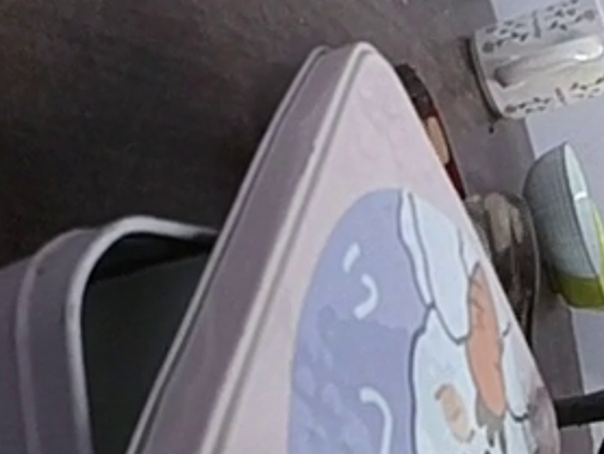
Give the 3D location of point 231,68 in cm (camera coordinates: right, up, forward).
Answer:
(-2.6, 5.9, 26.6)

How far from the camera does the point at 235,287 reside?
0.12 metres

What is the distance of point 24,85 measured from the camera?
0.17 m

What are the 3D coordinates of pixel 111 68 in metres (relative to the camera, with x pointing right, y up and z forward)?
(-0.055, 0.047, 0.206)

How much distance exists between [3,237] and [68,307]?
0.07 meters

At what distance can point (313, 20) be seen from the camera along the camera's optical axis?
34.4 cm

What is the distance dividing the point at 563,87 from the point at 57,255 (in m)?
0.56

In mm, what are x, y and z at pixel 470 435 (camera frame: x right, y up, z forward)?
(42, -51, 173)

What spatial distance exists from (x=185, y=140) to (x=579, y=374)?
1.958 feet

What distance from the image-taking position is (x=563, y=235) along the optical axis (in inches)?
21.13

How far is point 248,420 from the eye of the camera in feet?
0.33

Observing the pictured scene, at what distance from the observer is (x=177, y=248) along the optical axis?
128 millimetres

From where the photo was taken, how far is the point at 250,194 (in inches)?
5.29

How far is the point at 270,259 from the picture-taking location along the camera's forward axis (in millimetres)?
119

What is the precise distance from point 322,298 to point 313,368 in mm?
14

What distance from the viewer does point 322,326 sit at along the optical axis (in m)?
0.12
